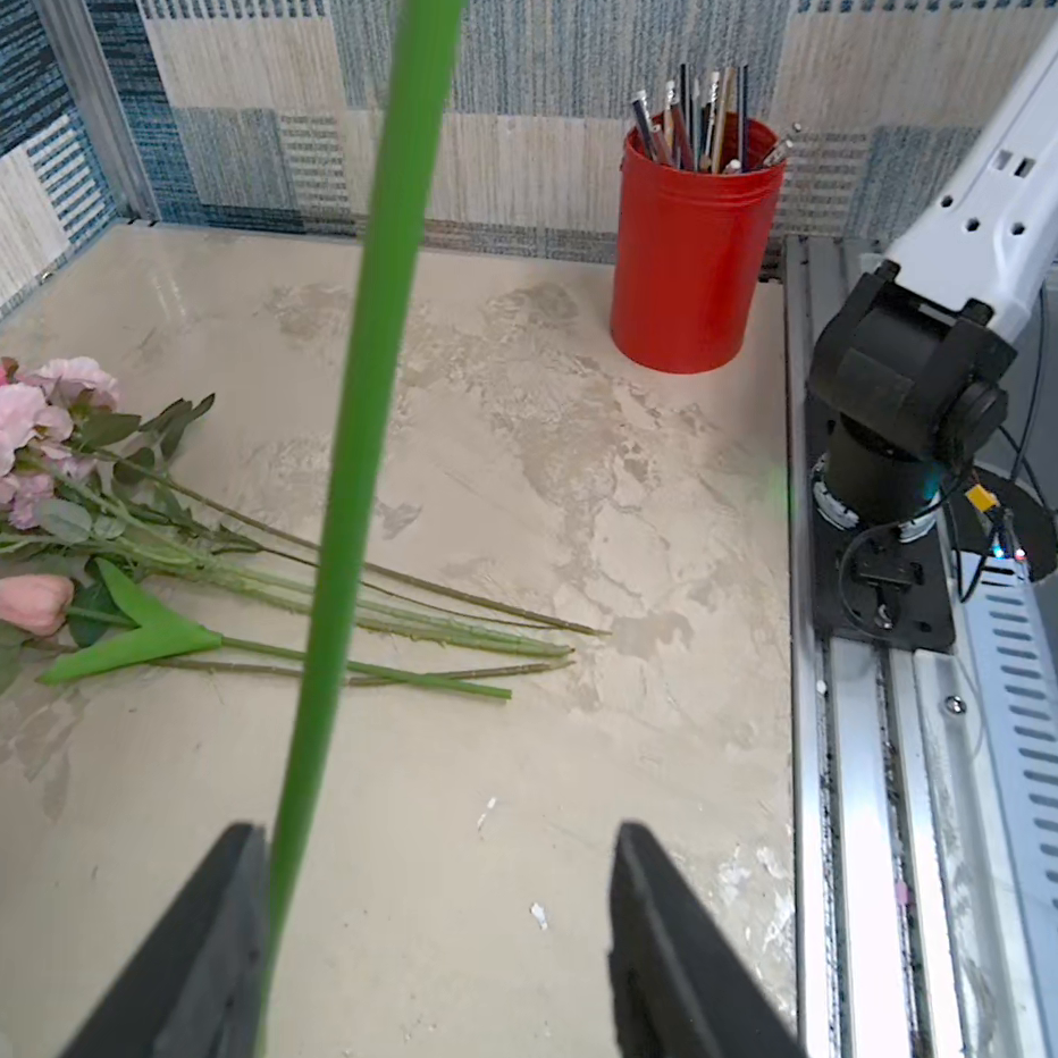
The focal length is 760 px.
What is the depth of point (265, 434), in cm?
60.3
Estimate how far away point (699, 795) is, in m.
0.383
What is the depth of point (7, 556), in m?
0.510
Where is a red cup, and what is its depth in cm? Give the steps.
Pixel: (695, 223)
Edge pixels: (656, 369), (701, 173)
Size in pixels = √((701 - 656)² + (369 - 173)²) = 201 px
Real size ≈ 14.9 cm
Distance = focal length × real size / size in pixels = 760 × 14.9 / 201 = 56.3 cm
